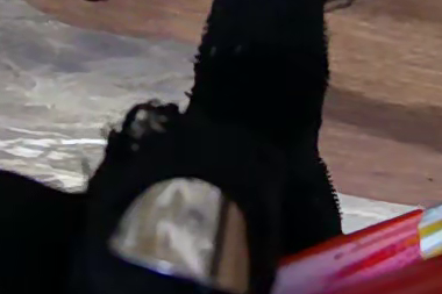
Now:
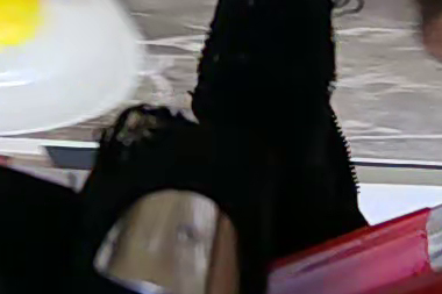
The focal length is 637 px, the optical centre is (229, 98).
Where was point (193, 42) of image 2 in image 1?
[16, 146]
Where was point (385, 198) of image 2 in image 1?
out of view
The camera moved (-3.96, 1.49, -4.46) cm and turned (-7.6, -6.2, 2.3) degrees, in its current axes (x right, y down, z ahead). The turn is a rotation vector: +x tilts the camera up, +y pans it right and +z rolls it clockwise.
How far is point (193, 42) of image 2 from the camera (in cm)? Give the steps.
In image 1: (16, 146)
Lens distortion: small
Corrected for the turn = (16, 146) rotated by (7.6, 6.2, -2.3) degrees = (91, 68)
Disparity in x = 91 − 193 = -102 px
Pixels from centre = 91 − 229 = -138 px
Depth = (focal length × move right − pixels from centre × move ahead) / disparity = (637 × (-3.96) − (-138) × (-4.46)) / (-102) = (-2522.52 − 615.48) / (-102) = -3138 / (-102) = 30.8 cm
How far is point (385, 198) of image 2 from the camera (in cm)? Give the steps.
In image 1: out of view, so can't triangulate
Estimated depth ≈ 60.5 cm
